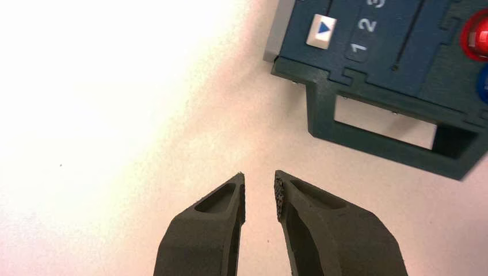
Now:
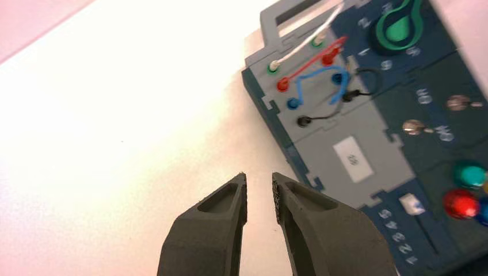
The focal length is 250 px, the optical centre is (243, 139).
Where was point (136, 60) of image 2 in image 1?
[37, 53]
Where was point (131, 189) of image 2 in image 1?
[86, 217]
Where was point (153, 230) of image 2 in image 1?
[125, 258]
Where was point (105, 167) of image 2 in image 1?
[46, 197]
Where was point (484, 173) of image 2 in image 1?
out of view
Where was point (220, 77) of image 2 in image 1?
[157, 57]
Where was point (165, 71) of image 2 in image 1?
[81, 62]
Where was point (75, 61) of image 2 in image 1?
out of view
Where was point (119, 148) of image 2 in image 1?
[56, 173]
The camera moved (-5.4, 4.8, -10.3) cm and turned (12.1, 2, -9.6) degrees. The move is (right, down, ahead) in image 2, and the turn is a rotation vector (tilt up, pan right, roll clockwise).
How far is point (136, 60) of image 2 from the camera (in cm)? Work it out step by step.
Same point in image 1: (37, 53)
Lens distortion: small
With the camera's turn undone = (37, 53) rotated by (-12.1, -2, 9.6) degrees = (48, 75)
Parallax in x = 48 - 136 = -88 px
Pixels from centre = 48 - 243 = -195 px
Depth = (focal length × move right - pixels from centre × move ahead) / parallax = (250 × (-5.4) - (-195) × (-10.3)) / (-88) = (-1350 - 2008.5) / (-88) = -3358.5 / (-88) = 38.2 cm
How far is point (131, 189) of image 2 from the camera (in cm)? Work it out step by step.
Same point in image 1: (86, 217)
Lens distortion: small
With the camera's turn undone = (86, 217) rotated by (-12.1, -2, 9.6) degrees = (43, 250)
Parallax in x = 43 - 131 = -88 px
Pixels from centre = 43 - 243 = -200 px
Depth = (focal length × move right - pixels from centre × move ahead) / parallax = (250 × (-5.4) - (-200) × (-10.3)) / (-88) = (-1350 - 2060) / (-88) = -3410 / (-88) = 38.8 cm
